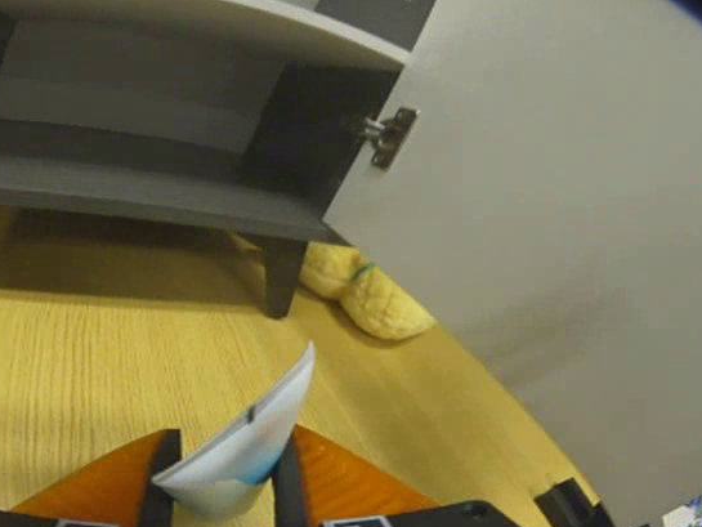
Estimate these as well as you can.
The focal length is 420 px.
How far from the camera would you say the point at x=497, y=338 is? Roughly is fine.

Approx. 9 inches.

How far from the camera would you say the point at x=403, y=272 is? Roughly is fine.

Approx. 12 inches.

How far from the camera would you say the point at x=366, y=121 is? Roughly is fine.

Approx. 15 inches.

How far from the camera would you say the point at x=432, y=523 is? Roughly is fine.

Approx. 3 inches.

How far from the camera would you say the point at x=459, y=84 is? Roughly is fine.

Approx. 11 inches.

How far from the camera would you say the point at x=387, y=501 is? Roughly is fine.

Approx. 4 inches.

